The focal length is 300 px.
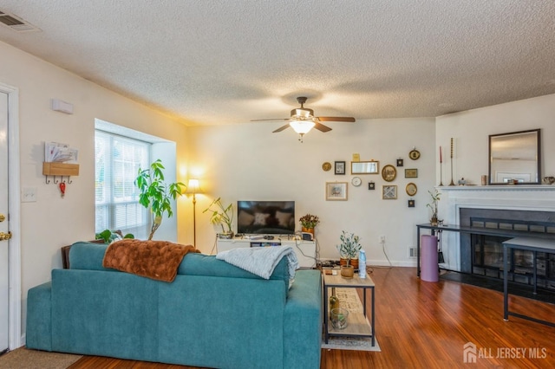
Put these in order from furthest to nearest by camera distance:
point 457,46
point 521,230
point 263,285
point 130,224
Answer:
point 130,224 → point 521,230 → point 457,46 → point 263,285

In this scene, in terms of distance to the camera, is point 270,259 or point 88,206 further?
point 88,206

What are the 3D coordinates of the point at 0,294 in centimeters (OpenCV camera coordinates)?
(-222, 89, 237)

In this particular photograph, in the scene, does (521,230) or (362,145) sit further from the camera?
(362,145)

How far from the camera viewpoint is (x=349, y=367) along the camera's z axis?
2199 mm

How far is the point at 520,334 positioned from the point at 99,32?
14.3 ft

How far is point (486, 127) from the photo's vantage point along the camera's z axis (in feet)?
13.9

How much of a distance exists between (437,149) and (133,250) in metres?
4.63

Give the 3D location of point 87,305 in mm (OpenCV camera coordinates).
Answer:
(-1442, 916, 2242)

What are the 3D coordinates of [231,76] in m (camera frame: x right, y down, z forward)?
(-0.47, -1.13, 3.09)

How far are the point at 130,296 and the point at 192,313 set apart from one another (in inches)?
19.7

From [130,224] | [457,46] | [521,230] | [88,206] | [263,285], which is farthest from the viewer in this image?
[130,224]

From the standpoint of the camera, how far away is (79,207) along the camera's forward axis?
3.09m

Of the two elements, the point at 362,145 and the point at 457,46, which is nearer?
the point at 457,46

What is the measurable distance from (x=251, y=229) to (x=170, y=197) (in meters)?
1.50

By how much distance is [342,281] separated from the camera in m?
2.56

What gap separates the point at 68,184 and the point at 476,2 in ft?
12.1

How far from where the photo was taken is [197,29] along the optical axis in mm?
2168

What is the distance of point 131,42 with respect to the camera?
2357 mm

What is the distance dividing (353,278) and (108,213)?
3.43 metres

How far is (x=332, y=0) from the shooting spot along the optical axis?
5.99ft

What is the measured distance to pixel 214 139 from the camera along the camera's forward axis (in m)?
5.49

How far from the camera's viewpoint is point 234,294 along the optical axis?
6.74 feet
